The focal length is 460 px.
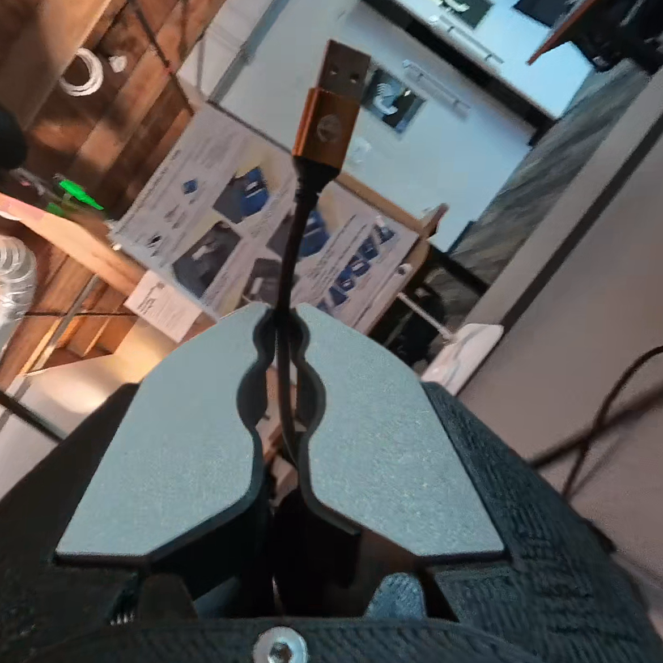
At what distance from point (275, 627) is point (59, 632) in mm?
27

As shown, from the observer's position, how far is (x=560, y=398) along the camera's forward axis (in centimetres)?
45.0

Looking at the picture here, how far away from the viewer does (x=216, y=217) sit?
2.400ft

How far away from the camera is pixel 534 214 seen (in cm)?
348.4

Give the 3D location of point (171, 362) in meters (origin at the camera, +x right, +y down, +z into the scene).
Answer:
(-0.036, 0.007, 0.097)

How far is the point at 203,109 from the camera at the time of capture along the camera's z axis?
2.474 feet

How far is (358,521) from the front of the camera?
68mm

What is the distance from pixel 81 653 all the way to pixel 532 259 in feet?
2.613

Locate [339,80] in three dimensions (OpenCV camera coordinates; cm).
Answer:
(0.1, -6.6, 12.3)

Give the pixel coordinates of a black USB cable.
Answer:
[288, 246]

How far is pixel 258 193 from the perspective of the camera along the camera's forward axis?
2.369 ft

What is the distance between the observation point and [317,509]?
2.73 inches

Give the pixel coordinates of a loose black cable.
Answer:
(616, 390)

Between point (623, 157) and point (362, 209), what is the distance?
1.235ft

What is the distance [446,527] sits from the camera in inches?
2.69
